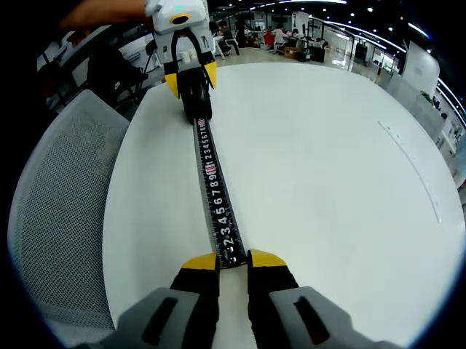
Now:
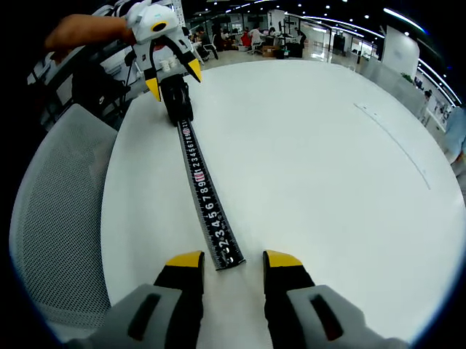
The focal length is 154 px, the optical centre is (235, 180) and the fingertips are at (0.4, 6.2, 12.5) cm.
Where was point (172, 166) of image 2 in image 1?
[183, 161]
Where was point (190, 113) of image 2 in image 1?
[208, 111]
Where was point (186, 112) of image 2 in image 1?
[204, 109]
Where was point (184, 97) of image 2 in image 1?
[203, 92]
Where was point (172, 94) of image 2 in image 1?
[189, 87]
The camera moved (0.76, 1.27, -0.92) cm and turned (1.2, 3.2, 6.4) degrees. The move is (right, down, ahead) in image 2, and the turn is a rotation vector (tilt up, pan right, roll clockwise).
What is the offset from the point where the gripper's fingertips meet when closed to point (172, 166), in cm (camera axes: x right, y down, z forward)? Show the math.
Match in image 1: (183, 161)
Lens distortion: small
Corrected for the turn = (183, 161) rotated by (-1.2, -3.2, -6.4) degrees = (172, 170)
Parallax in y = 170 − 166 = 4 px, too small to triangulate
Depth ≈ 20.3 cm
Right of the camera ≈ -8.8 cm
Down from the camera ≈ -1.9 cm
From the fingertips = (right, down, depth) − fingertips = (-8.8, -1.9, 20.3) − (0.4, 6.2, 12.5) = (-9.2, -8.1, 7.8) cm
Would the fingertips close on that exact spot? no
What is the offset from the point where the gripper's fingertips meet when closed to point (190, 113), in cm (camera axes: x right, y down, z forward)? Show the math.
Match in image 1: (208, 111)
Lens distortion: small
Corrected for the turn = (208, 111) rotated by (-1.2, -3.2, -6.4) degrees = (192, 118)
Parallax in y = 118 − 113 = 5 px, too small to triangulate
Depth ≈ 25.1 cm
Right of the camera ≈ -8.1 cm
Down from the camera ≈ -12.0 cm
From the fingertips = (right, down, depth) − fingertips = (-8.1, -12.0, 25.1) − (0.4, 6.2, 12.5) = (-8.5, -18.2, 12.6) cm
Would the fingertips close on that exact spot? no
